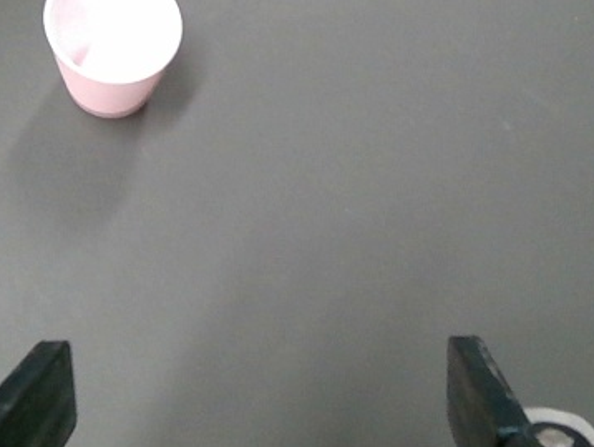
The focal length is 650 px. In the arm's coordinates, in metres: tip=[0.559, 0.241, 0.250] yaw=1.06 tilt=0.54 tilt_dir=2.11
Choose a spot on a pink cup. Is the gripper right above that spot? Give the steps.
Pink cup: at (111, 19)
Where the gripper would land: (173, 387)
Error right in the image ≈ -0.056 m
Error up in the image ≈ 0.219 m
Image right, in the arm's axes = (cos(yaw), sin(yaw)) = (cos(1.06), sin(1.06)) = (0.489, 0.872)
Image up, in the arm's axes = (-sin(yaw), cos(yaw)) = (-0.872, 0.489)
Move = error right × image right + error up × image up = -0.056 × (0.489, 0.872) + 0.219 × (-0.872, 0.489) = (-0.218, 0.058) m
Goal = tip + move = (0.559, 0.241) + (-0.218, 0.058) = (0.341, 0.299) m
Length of the move = √((-0.218)² + 0.058²) = 0.226 m
Lined up (within 0.02 m)? 0.226 ≥ 0.02, so no
